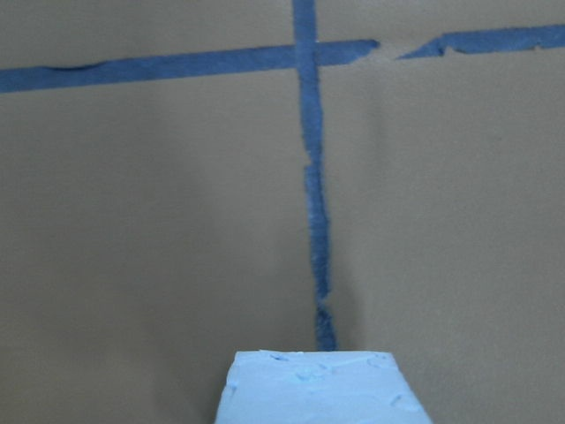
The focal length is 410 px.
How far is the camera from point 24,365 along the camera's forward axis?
0.180m

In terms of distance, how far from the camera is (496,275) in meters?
0.182

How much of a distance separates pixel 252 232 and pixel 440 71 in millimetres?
109

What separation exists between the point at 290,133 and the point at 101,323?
0.386ft

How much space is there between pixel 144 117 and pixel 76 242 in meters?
0.062

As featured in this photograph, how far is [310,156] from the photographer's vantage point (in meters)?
0.180

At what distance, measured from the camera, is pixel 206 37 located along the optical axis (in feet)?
0.583

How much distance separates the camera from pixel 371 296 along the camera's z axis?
18.1 cm

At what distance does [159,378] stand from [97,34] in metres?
0.153

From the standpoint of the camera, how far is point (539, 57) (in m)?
0.180

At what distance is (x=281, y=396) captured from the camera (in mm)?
129

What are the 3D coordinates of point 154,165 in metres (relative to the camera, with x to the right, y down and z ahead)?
(-0.056, -0.021, 0.179)

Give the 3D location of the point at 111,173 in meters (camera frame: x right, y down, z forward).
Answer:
(-0.074, -0.018, 0.179)

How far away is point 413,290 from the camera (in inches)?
7.16

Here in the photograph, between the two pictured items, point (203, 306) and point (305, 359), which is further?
point (203, 306)

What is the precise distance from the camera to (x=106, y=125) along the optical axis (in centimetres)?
17.8

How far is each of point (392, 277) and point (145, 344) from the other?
11.3cm

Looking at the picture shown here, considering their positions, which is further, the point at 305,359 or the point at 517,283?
the point at 517,283

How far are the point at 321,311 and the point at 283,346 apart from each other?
0.075 feet

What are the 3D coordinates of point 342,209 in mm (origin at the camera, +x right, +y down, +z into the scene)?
(26, -2, 181)

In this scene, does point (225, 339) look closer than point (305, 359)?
No
